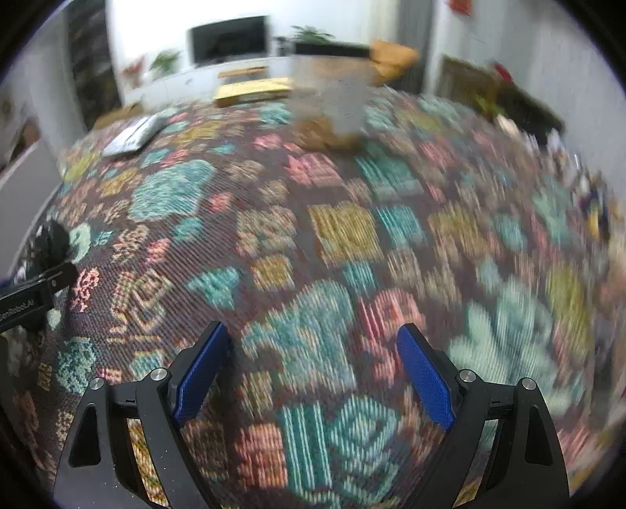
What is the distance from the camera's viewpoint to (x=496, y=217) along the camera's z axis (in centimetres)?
18.6

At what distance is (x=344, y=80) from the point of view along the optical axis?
16.8cm

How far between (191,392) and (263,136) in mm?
270

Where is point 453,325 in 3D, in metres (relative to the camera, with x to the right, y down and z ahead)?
(0.084, 0.039, 0.121)

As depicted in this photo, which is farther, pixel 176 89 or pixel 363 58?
pixel 176 89

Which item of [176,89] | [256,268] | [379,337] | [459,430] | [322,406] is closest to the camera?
[459,430]

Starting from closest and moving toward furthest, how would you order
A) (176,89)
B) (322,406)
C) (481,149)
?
1. (322,406)
2. (481,149)
3. (176,89)

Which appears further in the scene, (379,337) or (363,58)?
(363,58)

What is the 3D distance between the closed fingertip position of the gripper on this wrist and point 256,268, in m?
0.048

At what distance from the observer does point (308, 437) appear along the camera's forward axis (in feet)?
0.287

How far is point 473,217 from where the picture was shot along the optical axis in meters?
0.181

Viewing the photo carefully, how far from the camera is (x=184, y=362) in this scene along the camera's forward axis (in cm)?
7.6

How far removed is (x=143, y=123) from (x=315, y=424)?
1.466ft

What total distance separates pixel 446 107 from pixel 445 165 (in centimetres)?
38.1

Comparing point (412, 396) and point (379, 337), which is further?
point (379, 337)

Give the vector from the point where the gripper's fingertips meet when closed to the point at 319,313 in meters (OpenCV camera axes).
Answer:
(0.004, -0.007, -0.002)

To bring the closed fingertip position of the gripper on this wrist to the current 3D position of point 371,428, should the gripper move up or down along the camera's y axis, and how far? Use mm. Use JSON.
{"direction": "down", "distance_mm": 42}

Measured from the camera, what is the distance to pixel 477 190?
8.28 inches

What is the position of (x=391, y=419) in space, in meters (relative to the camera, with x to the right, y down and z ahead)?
(0.039, 0.076, 0.091)

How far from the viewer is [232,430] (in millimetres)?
87

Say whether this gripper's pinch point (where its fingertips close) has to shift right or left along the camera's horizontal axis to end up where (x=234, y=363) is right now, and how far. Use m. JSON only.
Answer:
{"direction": "left", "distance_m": 0.039}

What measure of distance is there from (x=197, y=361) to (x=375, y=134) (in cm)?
30.1

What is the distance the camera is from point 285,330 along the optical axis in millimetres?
121

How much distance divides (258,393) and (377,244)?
11.6 cm

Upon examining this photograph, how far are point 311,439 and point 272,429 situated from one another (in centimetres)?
1.8

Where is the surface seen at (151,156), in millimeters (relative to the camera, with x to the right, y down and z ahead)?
(-205, -132, 243)

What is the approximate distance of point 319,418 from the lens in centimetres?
9.3
